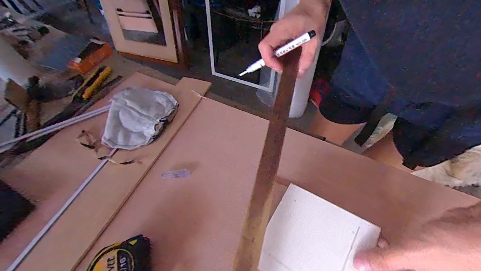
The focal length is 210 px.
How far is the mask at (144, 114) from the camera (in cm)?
41.0
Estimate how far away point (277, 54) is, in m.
0.315
